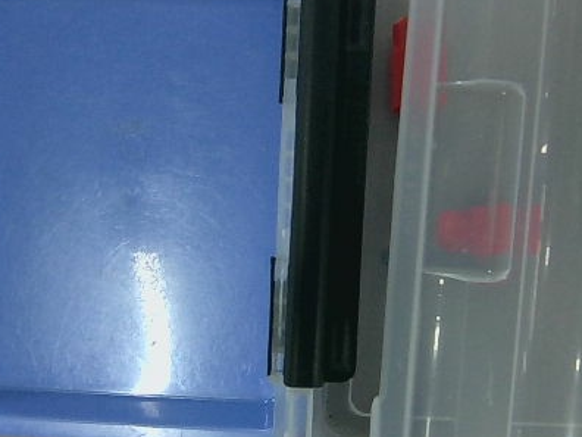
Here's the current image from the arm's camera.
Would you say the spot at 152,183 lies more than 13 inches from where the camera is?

Yes

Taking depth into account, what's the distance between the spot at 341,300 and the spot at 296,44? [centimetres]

I'd say 11.2 centimetres.

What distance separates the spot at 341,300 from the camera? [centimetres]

That's 29.6 centimetres.

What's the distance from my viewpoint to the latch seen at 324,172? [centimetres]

Around 29.0 centimetres.

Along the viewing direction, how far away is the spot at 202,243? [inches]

The spot at 202,243 sits about 18.3 inches away.

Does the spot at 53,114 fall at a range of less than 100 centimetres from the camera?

Yes

